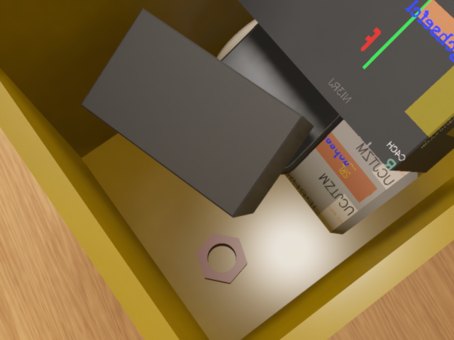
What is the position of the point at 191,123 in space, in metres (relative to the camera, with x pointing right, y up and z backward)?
(-0.016, 0.022, -0.281)

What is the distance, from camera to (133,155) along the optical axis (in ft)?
1.52

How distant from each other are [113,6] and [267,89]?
0.302 ft

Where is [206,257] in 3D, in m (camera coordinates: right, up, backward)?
(-0.015, -0.062, -0.427)

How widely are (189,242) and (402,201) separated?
163mm

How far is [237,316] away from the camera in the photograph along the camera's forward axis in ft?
1.42

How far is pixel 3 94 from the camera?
244mm

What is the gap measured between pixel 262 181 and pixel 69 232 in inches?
8.66

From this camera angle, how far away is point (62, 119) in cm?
38.6

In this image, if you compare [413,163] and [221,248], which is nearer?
[413,163]

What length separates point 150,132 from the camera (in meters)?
0.29

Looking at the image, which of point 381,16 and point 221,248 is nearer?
point 381,16

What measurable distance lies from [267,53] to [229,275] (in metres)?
0.17

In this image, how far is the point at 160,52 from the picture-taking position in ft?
0.94

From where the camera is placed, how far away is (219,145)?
27.7 centimetres

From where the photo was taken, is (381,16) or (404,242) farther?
(381,16)

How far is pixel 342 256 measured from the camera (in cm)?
44.5
